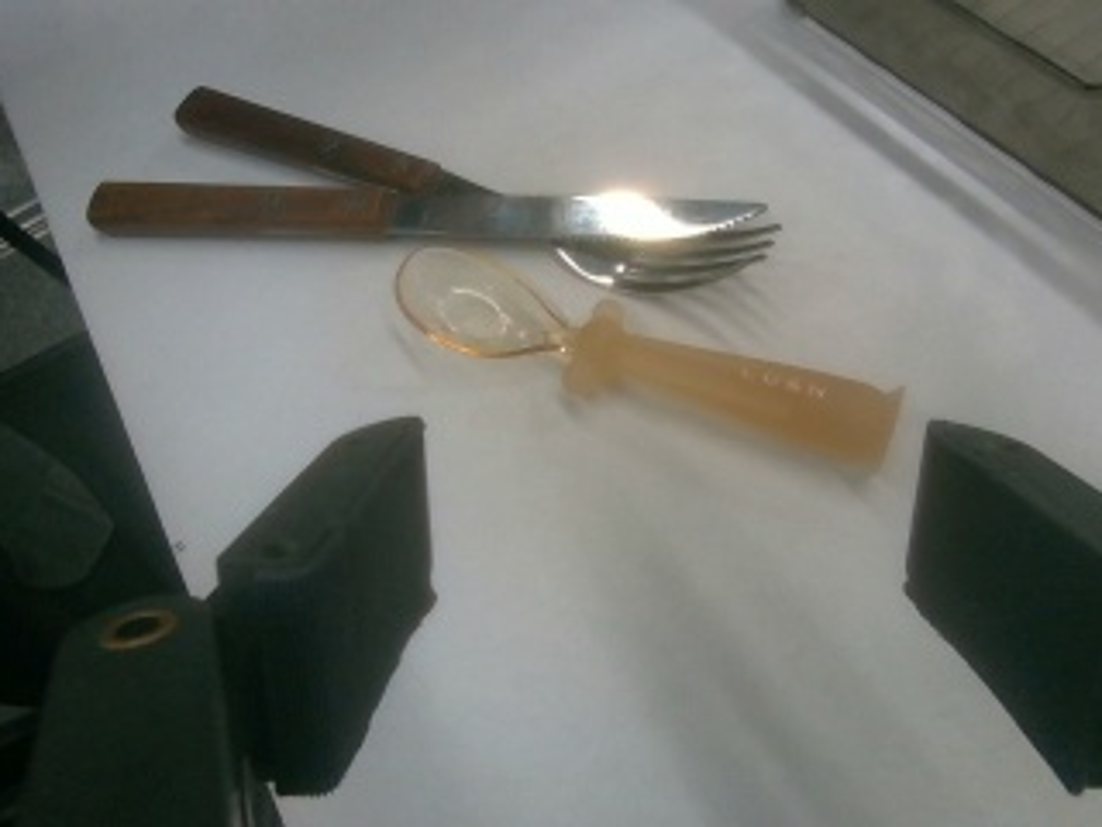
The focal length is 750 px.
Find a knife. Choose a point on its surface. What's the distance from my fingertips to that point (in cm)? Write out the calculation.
Where the fingertips would meet: at (661, 458), depth ≈ 11.2 cm
Knife: at (139, 208), depth ≈ 22.7 cm
Forward = object depth - fingertip depth = 22.7 - 11.2 = 11.5 cm
Right of the fingertips ≈ -15.0 cm
Down from the fingertips ≈ -6.9 cm
Total distance = sqrt(forward^2 + right^2 + down^2) = sqrt(11.5^2 + (-15.0)^2 + (-6.9)^2) = 20.1 cm
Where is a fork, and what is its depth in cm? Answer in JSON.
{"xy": [642, 267], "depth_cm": 20.7}
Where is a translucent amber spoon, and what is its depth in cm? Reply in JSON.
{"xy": [466, 301], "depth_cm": 21.0}
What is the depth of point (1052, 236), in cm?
20.1
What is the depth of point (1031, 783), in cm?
14.5
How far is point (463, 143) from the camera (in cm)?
23.8
